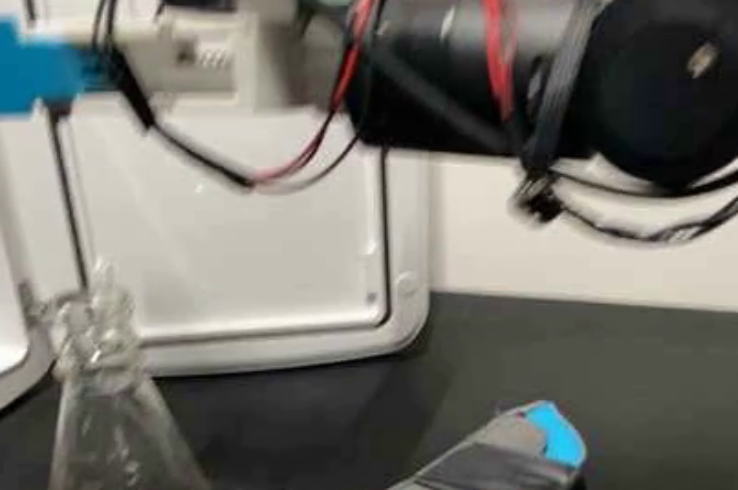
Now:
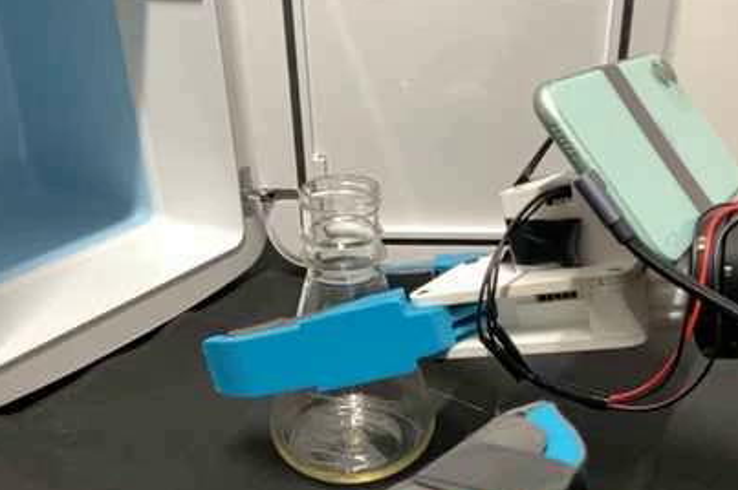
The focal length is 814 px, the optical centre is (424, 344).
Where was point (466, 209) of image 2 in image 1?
[259, 301]
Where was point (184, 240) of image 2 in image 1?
out of view
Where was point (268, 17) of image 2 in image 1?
[33, 135]
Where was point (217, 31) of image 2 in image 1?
out of view
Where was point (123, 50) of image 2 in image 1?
out of view
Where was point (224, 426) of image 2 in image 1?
out of view
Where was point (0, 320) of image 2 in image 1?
out of view
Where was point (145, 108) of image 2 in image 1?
out of view
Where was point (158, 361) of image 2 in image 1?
out of view
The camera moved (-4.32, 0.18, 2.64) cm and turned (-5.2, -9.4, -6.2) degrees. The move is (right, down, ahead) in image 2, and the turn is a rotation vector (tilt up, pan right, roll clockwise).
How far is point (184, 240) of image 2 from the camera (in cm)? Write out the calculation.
Match in image 1: out of view, so can't triangulate
Depth ≈ 55.4 cm
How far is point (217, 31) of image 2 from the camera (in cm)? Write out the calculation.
Match in image 1: out of view, so can't triangulate
Depth ≈ 49.4 cm
